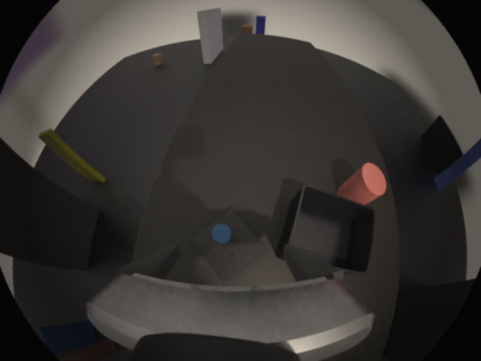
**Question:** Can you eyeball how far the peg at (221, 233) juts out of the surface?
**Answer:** 2.2 centimeters

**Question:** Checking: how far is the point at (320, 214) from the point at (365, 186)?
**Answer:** 8.6 centimeters

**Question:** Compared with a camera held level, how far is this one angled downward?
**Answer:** 63 deg

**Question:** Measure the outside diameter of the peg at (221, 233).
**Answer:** 2.5 centimeters

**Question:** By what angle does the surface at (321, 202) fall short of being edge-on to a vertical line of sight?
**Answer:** 0 deg

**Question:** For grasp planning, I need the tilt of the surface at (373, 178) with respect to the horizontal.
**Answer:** 0 deg

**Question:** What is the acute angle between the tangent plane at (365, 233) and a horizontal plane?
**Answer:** 90 deg

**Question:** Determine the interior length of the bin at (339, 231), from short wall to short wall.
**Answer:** 12.3 centimeters

